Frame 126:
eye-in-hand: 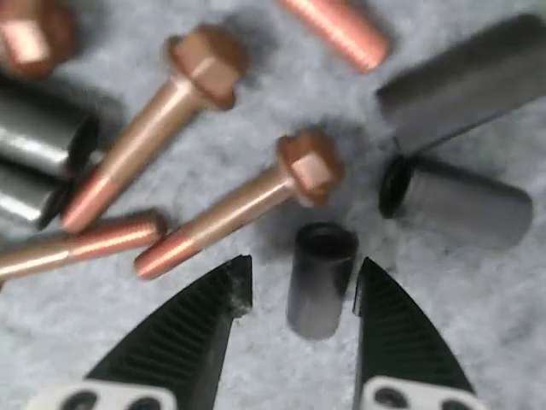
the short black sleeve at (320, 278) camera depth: 112 millimetres
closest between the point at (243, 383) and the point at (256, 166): the point at (256, 166)
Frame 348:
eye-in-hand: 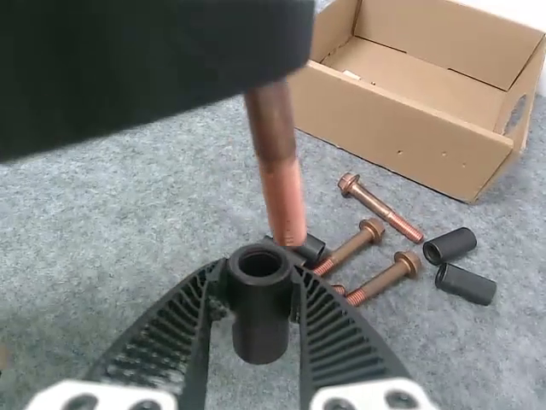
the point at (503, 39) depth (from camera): 377 millimetres
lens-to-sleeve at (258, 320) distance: 122 millimetres
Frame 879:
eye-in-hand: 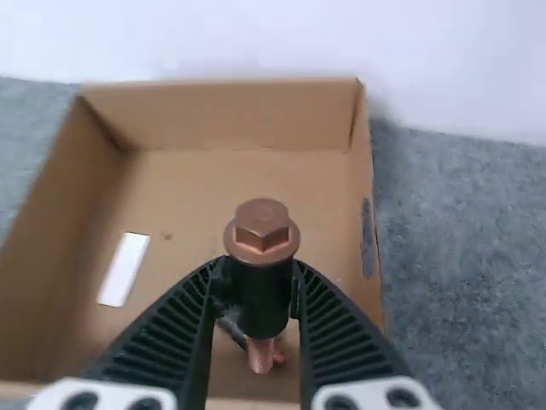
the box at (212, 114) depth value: 268 millimetres
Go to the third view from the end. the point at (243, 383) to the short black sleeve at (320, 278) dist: 83 millimetres
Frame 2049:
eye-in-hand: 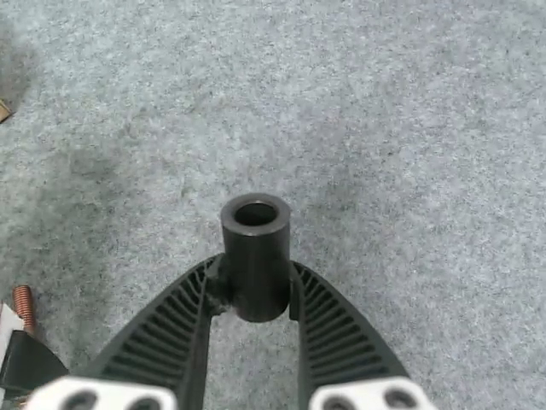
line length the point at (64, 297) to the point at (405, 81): 286 millimetres
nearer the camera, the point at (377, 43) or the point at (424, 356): the point at (424, 356)
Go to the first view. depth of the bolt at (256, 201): 104 millimetres
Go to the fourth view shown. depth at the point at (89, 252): 251 millimetres
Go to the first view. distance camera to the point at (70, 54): 91 millimetres
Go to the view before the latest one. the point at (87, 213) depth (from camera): 269 millimetres
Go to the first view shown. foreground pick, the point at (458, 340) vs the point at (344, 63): the point at (344, 63)
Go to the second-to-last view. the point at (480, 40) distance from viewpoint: 235 millimetres
